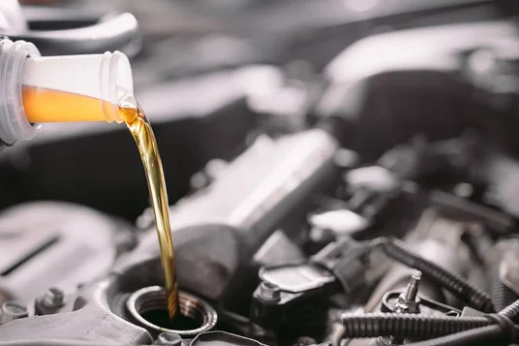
distance from the engine component located at column 307, row 289 to the black rubber hose located at column 408, row 325 is roughly 7.4 cm
Measured across, the black rubber hose located at column 408, row 325 comes to 0.9 cm.
Seen from the camera, the black rubber hose located at column 408, row 325 lies at a depth of 38.8 cm.
Measured across, the engine component located at column 307, row 289 comes to 3.6 cm.
